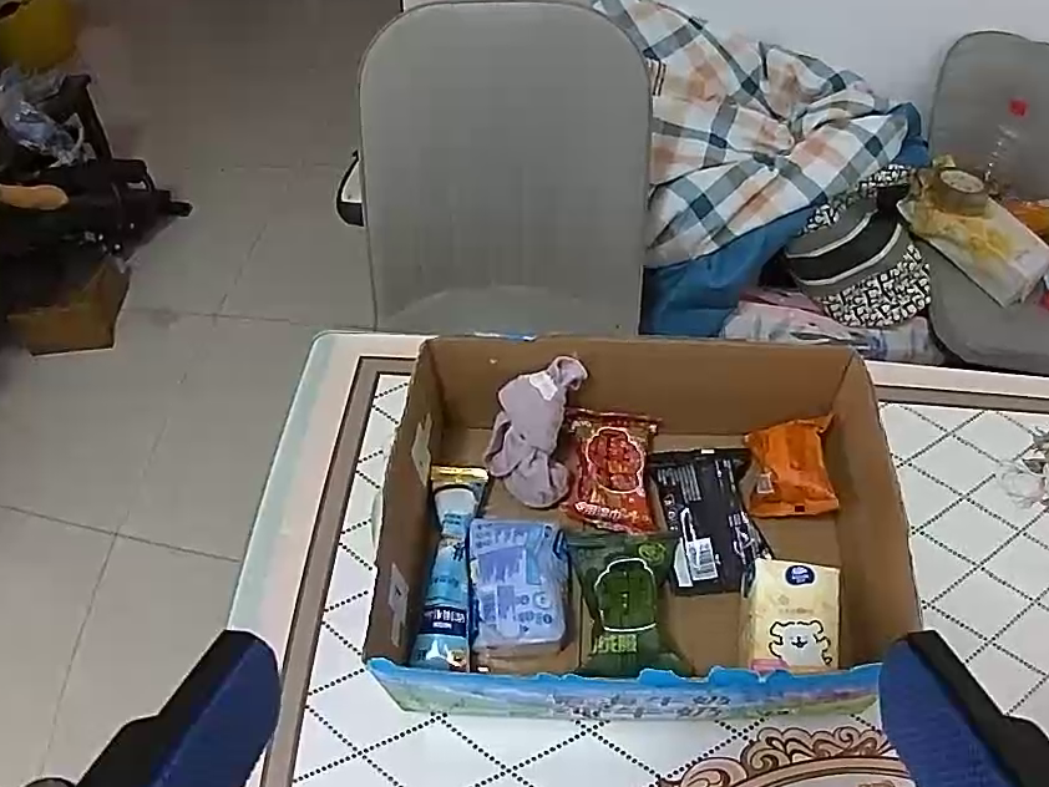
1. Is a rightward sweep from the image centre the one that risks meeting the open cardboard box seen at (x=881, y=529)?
Yes.
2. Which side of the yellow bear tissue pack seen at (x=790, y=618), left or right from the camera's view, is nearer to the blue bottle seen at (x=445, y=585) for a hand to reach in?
Left.
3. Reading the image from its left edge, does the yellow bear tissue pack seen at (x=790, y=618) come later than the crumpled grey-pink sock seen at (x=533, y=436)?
Yes.
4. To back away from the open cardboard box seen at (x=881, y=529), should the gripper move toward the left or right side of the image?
Left.
